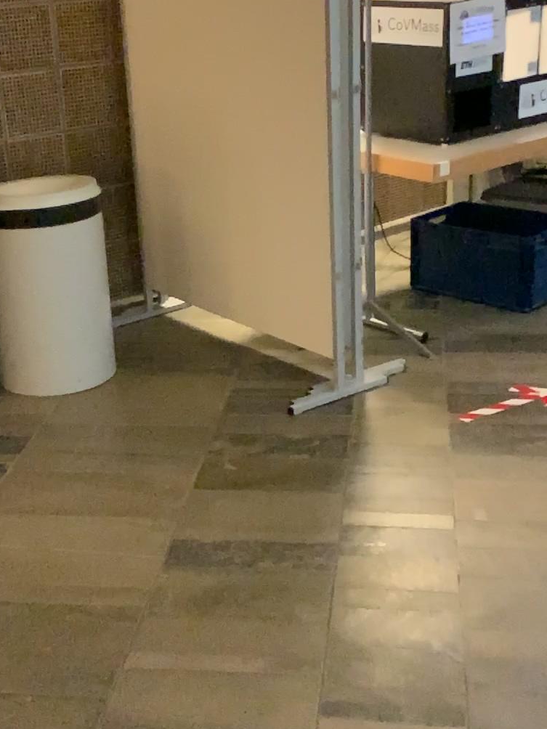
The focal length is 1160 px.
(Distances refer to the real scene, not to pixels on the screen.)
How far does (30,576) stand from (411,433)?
4.35 ft

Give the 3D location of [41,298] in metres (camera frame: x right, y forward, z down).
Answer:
(-0.81, 4.02, -0.23)

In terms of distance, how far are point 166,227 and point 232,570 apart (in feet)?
6.61

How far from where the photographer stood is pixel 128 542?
3.16 metres

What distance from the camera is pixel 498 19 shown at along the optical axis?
440 cm

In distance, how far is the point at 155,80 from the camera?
4437 mm

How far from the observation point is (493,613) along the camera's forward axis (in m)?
2.77

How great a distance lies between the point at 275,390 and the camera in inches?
160

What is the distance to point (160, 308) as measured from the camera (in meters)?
4.81

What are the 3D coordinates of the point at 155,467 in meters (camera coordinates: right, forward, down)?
(-0.37, 3.59, 0.32)

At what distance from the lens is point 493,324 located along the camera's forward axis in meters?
4.59

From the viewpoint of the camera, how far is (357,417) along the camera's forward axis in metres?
3.85

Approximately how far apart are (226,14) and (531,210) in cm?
173

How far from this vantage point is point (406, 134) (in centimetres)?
446

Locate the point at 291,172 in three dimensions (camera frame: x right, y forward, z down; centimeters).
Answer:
(6, 391, -65)
